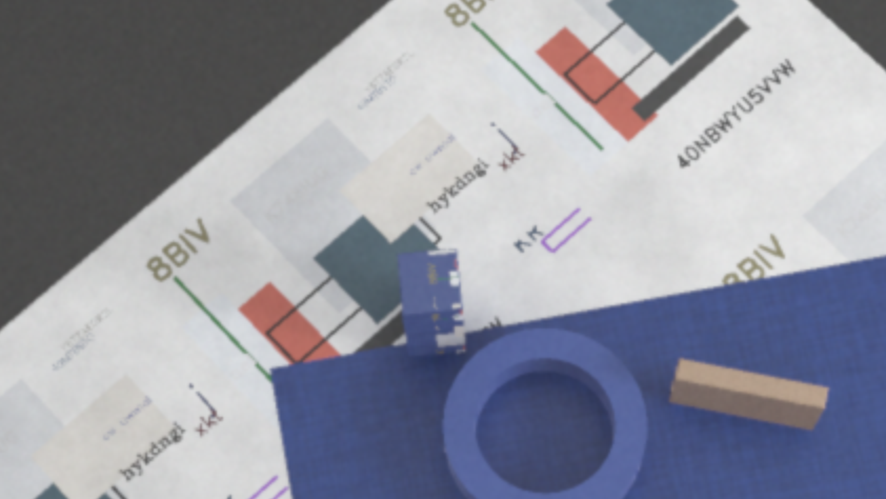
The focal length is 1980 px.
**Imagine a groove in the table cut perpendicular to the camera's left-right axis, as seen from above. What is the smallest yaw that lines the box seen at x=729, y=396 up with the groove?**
Approximately 73°.

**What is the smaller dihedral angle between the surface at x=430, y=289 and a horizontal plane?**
Approximately 0°.

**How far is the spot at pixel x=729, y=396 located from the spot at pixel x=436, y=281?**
Approximately 170mm.

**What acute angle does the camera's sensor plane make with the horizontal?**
Approximately 21°.

